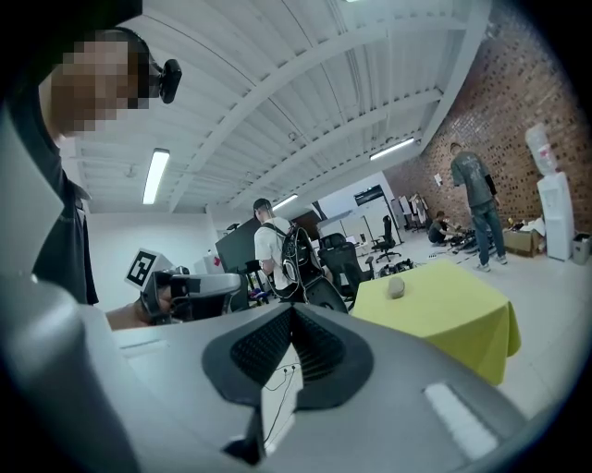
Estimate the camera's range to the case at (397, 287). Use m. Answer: Approximately 0.553 m.
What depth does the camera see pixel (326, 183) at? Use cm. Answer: Looks like 421.1 cm.
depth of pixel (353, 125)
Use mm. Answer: It's about 2004 mm away.
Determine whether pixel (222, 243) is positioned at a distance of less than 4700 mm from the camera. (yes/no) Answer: Yes
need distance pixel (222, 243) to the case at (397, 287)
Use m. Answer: Looks like 2.404 m.
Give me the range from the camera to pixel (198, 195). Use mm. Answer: Around 2698 mm.
